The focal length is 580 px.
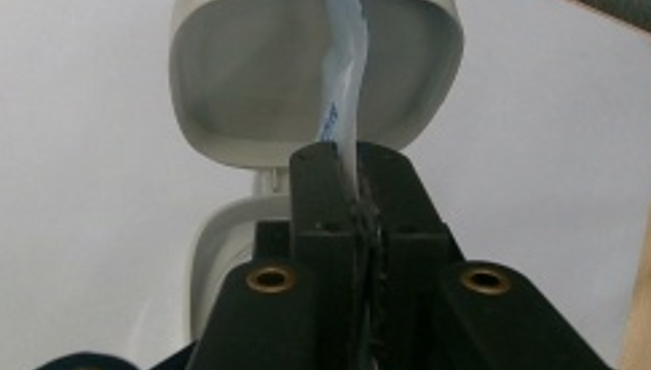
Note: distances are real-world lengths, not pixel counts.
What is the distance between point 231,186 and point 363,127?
12.8cm

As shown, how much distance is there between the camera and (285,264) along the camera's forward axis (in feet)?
0.27

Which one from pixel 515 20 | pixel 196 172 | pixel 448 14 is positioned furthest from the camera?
pixel 515 20

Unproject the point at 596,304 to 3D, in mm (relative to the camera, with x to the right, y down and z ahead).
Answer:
(138, 61, 299)

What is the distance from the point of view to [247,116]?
0.561 feet

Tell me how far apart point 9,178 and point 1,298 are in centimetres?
6.1

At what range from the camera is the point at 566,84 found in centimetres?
35.4

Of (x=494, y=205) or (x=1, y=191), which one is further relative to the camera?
(x=494, y=205)

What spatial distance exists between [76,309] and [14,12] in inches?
6.90

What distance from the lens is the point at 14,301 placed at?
0.26m

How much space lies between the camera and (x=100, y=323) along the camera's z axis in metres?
0.26

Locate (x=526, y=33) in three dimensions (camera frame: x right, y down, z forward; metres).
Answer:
(0.123, -0.093, 0.365)

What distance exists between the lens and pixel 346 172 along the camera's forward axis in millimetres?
112

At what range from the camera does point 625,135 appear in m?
0.35

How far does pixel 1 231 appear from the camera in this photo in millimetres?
268

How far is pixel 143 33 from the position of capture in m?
0.33

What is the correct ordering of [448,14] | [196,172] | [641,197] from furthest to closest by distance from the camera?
1. [641,197]
2. [196,172]
3. [448,14]

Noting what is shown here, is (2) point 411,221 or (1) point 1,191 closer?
(2) point 411,221

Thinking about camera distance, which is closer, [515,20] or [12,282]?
[12,282]

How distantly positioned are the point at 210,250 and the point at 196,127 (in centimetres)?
3.9

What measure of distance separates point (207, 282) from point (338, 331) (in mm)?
102

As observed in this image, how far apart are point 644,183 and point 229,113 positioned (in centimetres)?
26.8

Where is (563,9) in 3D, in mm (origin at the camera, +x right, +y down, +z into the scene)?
(151, -111, 378)
